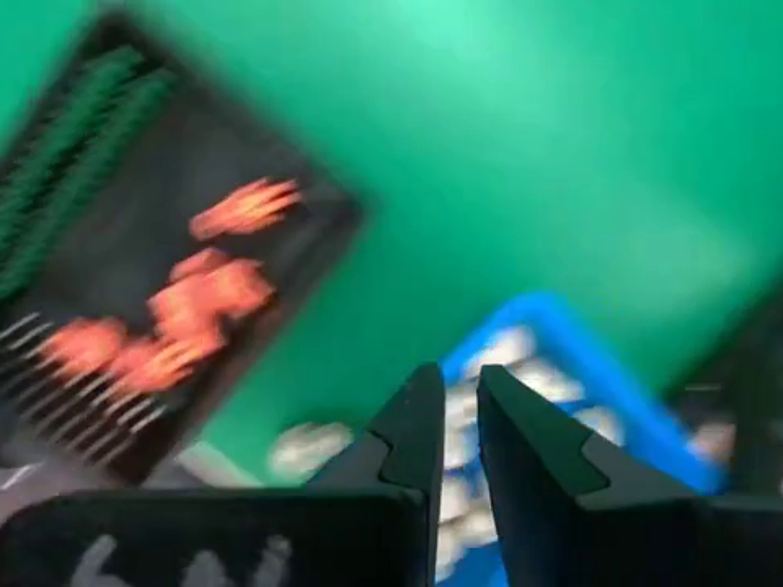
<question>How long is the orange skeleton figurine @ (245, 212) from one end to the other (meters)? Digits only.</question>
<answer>0.049</answer>
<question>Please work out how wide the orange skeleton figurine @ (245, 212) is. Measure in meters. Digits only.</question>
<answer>0.019</answer>
